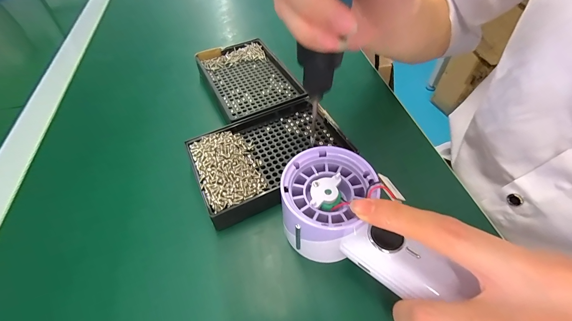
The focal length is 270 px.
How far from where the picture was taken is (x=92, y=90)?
15.84 inches

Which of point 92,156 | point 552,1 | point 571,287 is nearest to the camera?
point 571,287

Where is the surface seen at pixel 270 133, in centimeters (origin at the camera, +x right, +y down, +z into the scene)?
(-1.5, -2.6, 26.3)

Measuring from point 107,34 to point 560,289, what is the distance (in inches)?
23.55

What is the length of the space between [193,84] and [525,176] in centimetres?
61.7

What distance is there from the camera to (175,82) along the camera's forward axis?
0.60m

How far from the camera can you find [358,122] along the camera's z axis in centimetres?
38.0

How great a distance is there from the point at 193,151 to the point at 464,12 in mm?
315

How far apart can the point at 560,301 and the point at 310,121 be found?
8.20 inches

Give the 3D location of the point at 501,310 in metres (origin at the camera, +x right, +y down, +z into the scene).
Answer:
(0.093, 0.065, 0.117)

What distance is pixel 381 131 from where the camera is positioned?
1.231ft

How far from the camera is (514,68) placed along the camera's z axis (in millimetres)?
213

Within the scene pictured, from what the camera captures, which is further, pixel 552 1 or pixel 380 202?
pixel 552 1

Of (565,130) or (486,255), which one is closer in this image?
(486,255)

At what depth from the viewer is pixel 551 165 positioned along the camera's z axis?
21.5cm

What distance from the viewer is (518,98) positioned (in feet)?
0.71

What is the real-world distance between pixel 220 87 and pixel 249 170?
132 mm

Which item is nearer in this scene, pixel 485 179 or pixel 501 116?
pixel 501 116

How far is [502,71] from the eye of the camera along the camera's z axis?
0.23 m

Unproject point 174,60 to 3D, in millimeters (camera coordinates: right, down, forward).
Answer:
(-255, -228, 616)

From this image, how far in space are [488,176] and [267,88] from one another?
24.6cm

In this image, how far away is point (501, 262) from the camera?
0.395 ft

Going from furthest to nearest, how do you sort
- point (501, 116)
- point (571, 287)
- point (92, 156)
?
point (92, 156) > point (501, 116) > point (571, 287)
